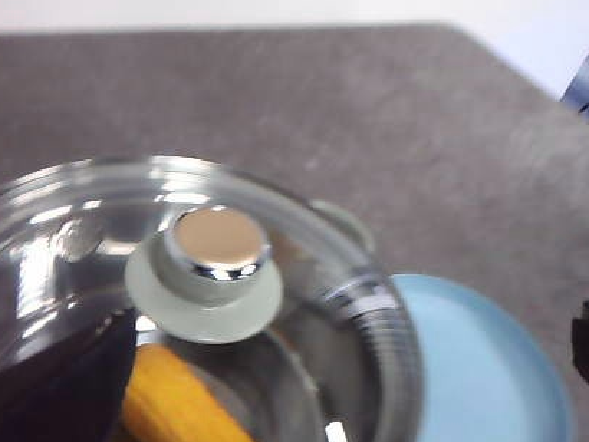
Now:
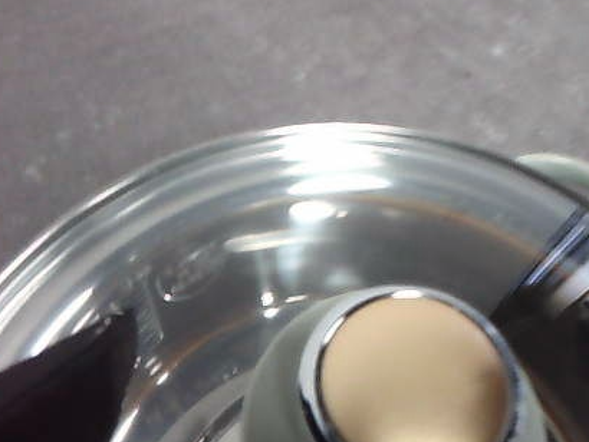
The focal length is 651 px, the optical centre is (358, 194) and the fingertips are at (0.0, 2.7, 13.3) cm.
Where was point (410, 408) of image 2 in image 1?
[218, 248]
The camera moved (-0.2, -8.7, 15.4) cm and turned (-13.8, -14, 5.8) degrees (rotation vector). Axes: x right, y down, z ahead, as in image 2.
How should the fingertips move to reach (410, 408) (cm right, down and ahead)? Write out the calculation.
Same point in image 1: (218, 248)
Lens distortion: small
Corrected for the turn = (218, 248) rotated by (13.8, 14, -5.8) degrees = (377, 96)
Disparity in y = 96 − 408 = -312 px
Pixels from centre = 96 − 194 = -98 px
Depth = (focal length × move down − pixels from centre × move ahead) / disparity = (651 × (-8.7) − (-98) × 15.4) / (-312) = (-5663.7 − (-1509.2)) / (-312) = -4154.5 / (-312) = 13.3 cm
Right of the camera = (x − centre x) × depth / focal length = (410 − 358) × 13.3 / 651 = 1.1 cm
Down from the camera = (y − centre y) × depth / focal length = (408 − 194) × 13.3 / 651 = 4.4 cm
Offset = (right, down, depth) − fingertips = (1.1, 4.4, 13.3) − (0.0, 2.7, 13.3) = (1.1, 1.7, 0.0) cm
Between the fingers? maybe
